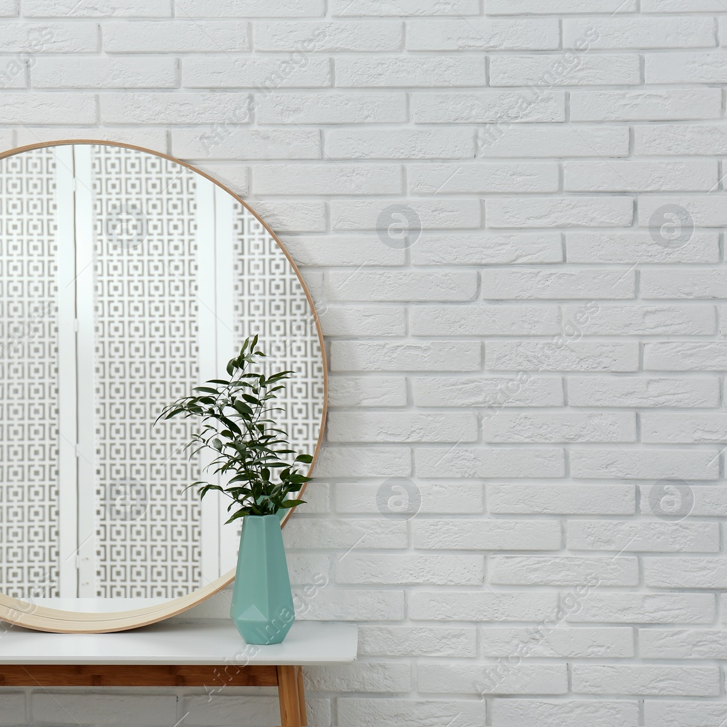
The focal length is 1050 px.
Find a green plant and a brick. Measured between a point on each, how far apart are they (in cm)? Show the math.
Green plant: at (244, 436), depth ≈ 165.3 cm
Brick: at (639, 319), depth ≈ 173.6 cm
Offset across the image ≈ 68.1 cm
Depth offset = 173.6 - 165.3 = 8.3 cm
Distance = √(offset across the image² + depth offset²) = √(68.1² + 8.3²) = 68.6 cm
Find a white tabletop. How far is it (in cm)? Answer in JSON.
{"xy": [61, 646], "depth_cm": 163.0}
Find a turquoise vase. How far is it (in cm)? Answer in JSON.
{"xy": [262, 582], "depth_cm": 158.2}
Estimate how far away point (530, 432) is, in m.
1.741
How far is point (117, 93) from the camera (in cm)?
175.7
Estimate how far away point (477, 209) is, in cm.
174.9
